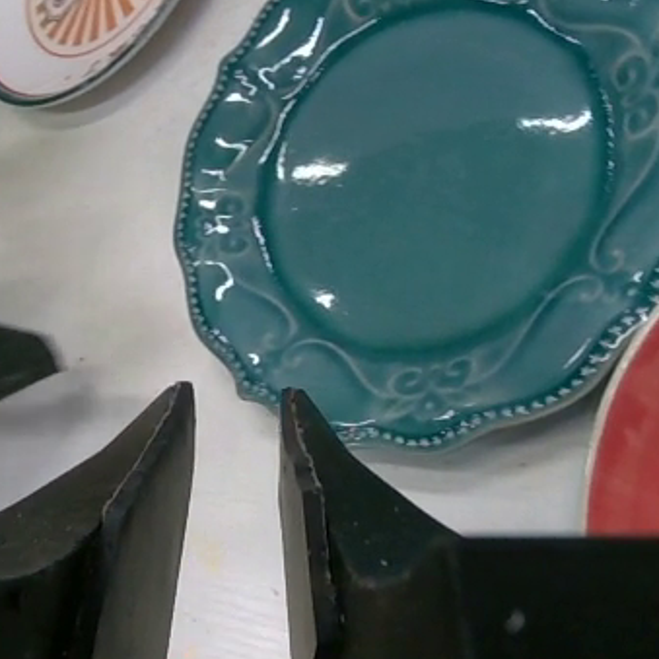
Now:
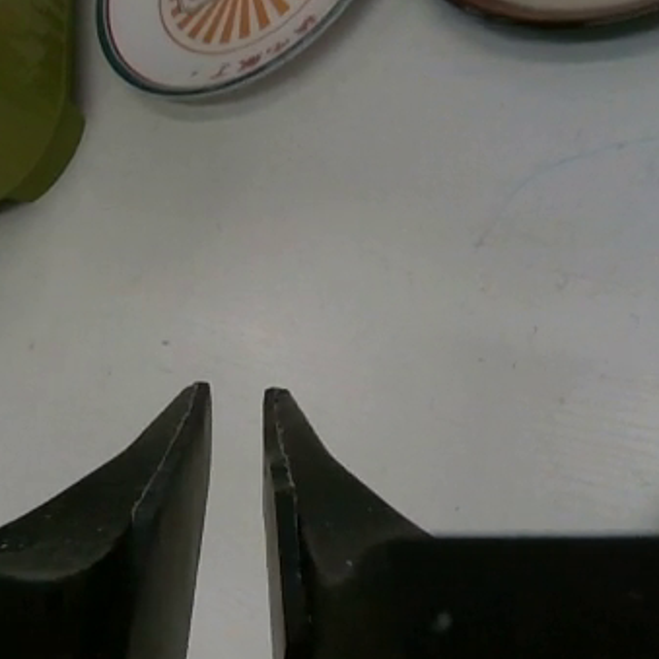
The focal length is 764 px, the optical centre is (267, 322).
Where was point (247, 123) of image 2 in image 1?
[128, 113]
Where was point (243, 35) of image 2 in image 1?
[111, 28]
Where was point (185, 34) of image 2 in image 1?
[56, 41]
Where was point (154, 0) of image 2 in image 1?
[22, 15]
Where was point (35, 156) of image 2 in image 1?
out of view
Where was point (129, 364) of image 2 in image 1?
[50, 388]
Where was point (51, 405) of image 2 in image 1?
out of view
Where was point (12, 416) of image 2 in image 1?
out of view
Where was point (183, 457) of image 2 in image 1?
on the gripper
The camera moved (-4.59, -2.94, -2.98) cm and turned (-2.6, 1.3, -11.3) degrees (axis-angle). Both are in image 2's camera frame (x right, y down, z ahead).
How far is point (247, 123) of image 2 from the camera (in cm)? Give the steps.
Same point in image 1: (128, 113)
Lens distortion: small
With the camera's turn undone = (128, 113) rotated by (2.6, -1.3, 11.3) degrees = (156, 49)
Disparity in x = 156 - 247 = -91 px
Pixels from centre = 156 - 267 = -111 px
Depth = (focal length * move right - pixels from centre * move ahead) / disparity = (764 * (-4.59) - (-111) * (-2.98)) / (-91) = (-3506.76 - 330.78) / (-91) = -3837.54 / (-91) = 42.2 cm
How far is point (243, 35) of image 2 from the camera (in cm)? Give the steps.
Same point in image 1: (111, 28)
Lens distortion: small
With the camera's turn undone = (111, 28) rotated by (2.6, -1.3, 11.3) degrees = (155, -41)
Disparity in x = 155 - 243 = -88 px
Pixels from centre = 155 - 267 = -112 px
Depth = (focal length * move right - pixels from centre * move ahead) / disparity = (764 * (-4.59) - (-112) * (-2.98)) / (-88) = (-3506.76 - 333.76) / (-88) = -3840.52 / (-88) = 43.6 cm
